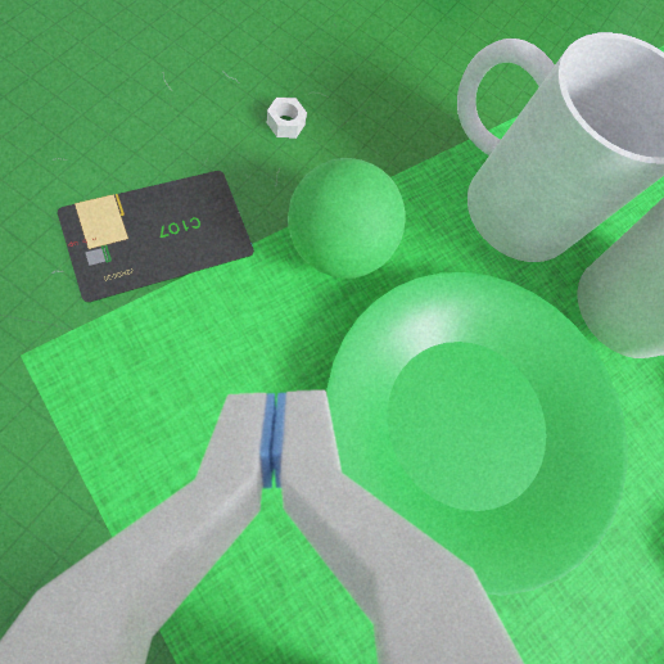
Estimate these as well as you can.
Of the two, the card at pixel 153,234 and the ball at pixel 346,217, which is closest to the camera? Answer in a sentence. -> The ball is the nearer one.
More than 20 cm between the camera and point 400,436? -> yes
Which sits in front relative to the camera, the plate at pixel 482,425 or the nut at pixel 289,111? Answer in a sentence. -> The plate is closest.
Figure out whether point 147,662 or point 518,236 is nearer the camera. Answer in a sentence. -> I'd say point 147,662.
